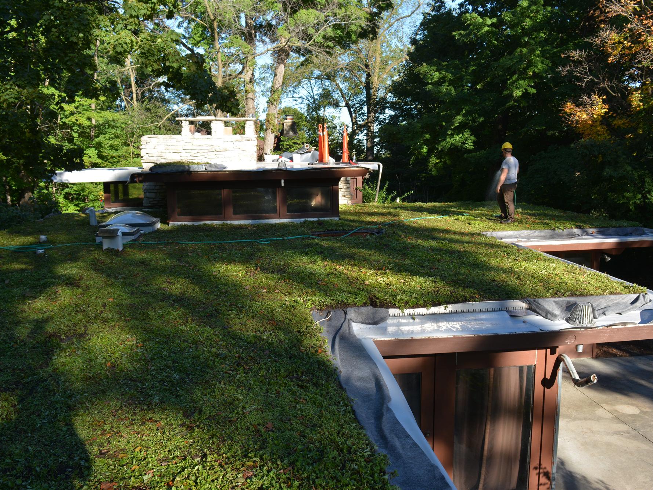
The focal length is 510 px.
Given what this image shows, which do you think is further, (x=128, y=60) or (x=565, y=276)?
(x=128, y=60)

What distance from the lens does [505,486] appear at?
6.43m

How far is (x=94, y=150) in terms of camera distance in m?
27.7

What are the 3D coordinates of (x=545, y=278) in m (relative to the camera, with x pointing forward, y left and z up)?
(7.29, -3.19, -0.49)

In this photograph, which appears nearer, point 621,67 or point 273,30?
point 621,67

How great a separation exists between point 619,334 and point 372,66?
31283 millimetres

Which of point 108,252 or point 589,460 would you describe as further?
point 108,252

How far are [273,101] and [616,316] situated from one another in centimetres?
2293

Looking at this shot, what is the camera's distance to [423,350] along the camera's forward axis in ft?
17.5

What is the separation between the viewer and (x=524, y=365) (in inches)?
244

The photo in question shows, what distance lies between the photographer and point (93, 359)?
4.73 meters

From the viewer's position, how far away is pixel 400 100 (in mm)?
31264

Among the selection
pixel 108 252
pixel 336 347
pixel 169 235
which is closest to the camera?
pixel 336 347

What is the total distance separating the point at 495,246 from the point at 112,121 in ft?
79.2

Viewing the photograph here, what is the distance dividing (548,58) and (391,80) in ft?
49.2

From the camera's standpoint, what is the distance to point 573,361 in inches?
453

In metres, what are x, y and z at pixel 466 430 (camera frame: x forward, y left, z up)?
(6.26, -1.75, -2.31)

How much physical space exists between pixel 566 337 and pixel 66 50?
11091mm

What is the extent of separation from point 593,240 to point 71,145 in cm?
2344

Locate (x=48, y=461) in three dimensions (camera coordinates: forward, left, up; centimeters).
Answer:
(322, 175, -137)

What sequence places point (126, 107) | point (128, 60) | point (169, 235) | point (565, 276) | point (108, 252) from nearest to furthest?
point (565, 276), point (108, 252), point (169, 235), point (128, 60), point (126, 107)

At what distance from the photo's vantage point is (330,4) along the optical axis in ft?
80.6

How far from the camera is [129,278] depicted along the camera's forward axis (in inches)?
298
